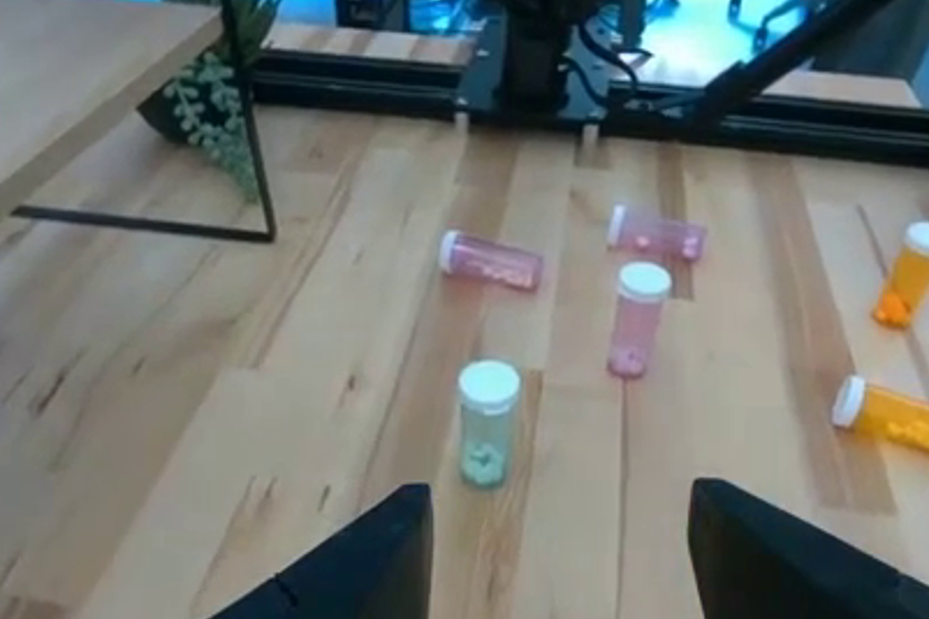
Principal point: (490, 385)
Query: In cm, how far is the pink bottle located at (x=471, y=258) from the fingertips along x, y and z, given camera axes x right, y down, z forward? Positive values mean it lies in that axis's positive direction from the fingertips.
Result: (-2.3, -9.8, 36.0)
